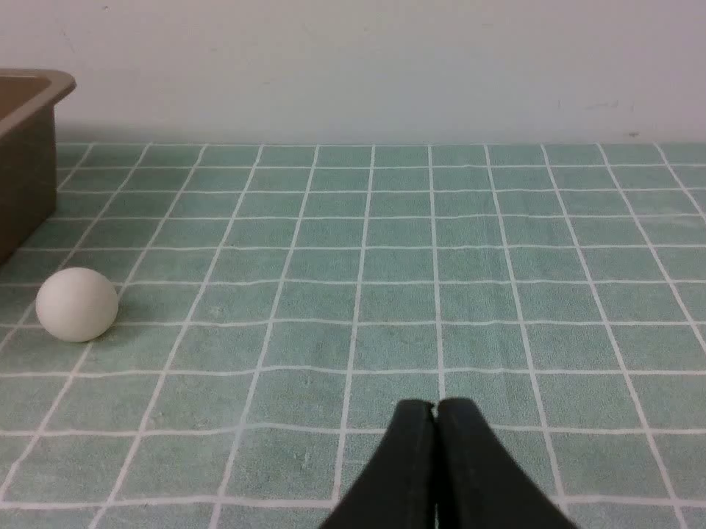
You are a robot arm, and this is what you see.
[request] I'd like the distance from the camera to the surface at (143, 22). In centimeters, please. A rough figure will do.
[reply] 55 centimeters
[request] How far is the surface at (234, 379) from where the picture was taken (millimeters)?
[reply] 357 millimeters
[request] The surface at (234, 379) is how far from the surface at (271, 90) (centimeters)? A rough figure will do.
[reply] 30 centimeters
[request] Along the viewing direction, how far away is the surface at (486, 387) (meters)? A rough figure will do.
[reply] 0.33 meters
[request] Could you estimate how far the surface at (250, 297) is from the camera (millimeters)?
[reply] 415 millimeters
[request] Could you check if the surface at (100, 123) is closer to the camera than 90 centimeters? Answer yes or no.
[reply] yes
